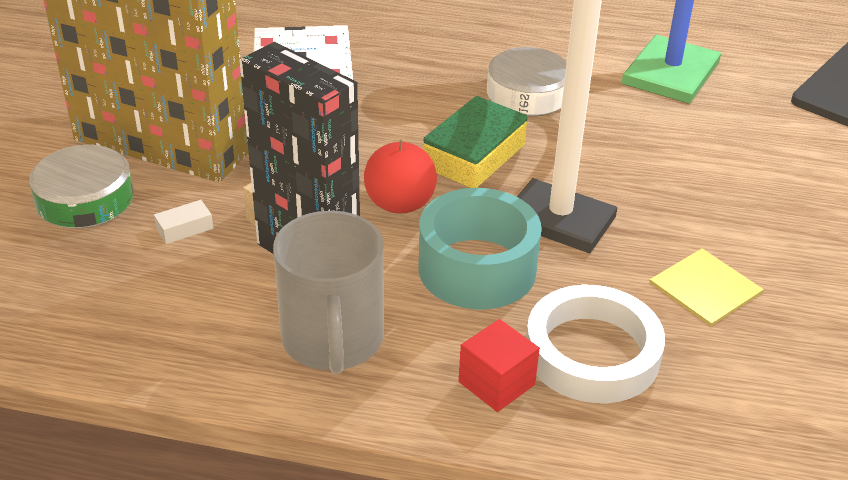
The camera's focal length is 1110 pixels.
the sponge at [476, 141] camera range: 1013 mm
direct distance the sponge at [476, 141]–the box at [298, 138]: 232 mm
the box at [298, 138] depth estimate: 830 mm
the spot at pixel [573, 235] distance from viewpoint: 944 mm
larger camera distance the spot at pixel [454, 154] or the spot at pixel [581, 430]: the spot at pixel [454, 154]
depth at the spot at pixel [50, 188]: 944 mm
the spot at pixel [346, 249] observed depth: 859 mm
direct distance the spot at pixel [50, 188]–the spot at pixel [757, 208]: 623 mm
